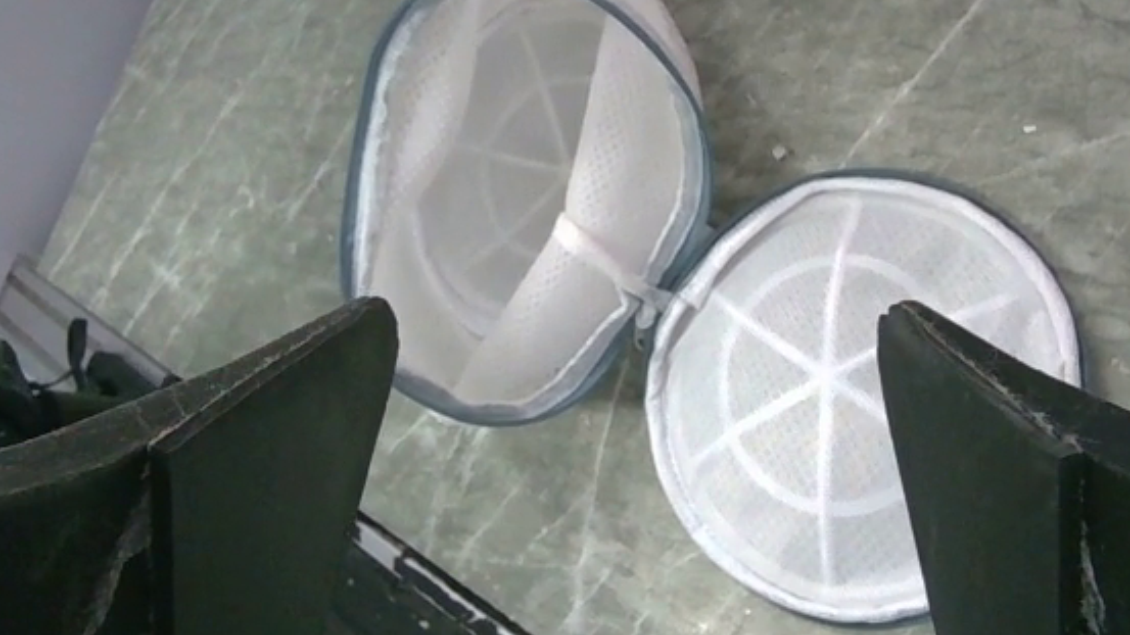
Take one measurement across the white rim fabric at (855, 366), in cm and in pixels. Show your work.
Physical size ~ 15.9 cm
Opposite edges: (721, 566), (968, 200)
Size in the image = sqrt((968 - 721)**2 + (566 - 200)**2) = 442 px
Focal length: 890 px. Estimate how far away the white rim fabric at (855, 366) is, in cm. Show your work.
Depth = focal length * physical size / size in the image = 890 * 15.9 / 442 = 32.0 cm
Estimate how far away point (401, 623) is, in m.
0.403
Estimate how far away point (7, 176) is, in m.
0.697
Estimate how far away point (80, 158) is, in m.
0.733
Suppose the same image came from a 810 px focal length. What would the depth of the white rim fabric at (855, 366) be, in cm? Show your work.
Depth = focal length * physical size / size in the image = 810 * 15.9 / 442 = 29.1 cm
